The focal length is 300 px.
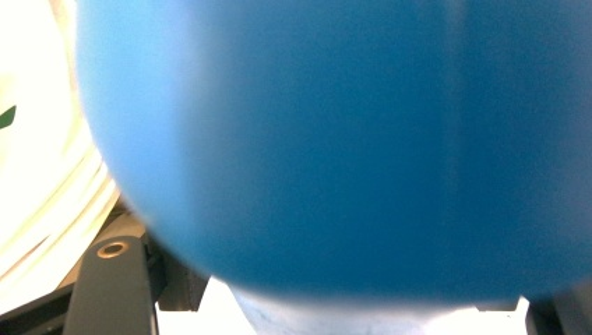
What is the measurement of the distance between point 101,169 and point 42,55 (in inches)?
4.45

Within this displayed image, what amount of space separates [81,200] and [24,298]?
0.288 ft

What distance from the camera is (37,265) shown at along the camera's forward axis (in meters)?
0.26

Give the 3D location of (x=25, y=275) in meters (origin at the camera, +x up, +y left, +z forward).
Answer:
(-0.091, 0.226, 0.253)

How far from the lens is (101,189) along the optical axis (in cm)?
30.1

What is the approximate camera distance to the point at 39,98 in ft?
0.86

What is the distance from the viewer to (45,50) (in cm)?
27.4

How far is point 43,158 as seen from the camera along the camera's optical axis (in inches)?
10.20

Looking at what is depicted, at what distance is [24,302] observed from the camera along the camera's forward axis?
252mm

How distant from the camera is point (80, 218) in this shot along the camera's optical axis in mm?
285

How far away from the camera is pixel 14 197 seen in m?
0.24

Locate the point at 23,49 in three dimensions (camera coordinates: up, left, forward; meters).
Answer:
(0.102, 0.237, 0.262)

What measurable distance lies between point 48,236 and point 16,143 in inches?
3.27

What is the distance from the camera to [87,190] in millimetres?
290

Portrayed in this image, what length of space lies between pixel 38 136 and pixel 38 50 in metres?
0.08

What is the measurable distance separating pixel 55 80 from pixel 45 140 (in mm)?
57

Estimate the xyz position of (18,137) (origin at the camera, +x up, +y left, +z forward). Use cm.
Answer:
(2.4, 22.7, 24.7)
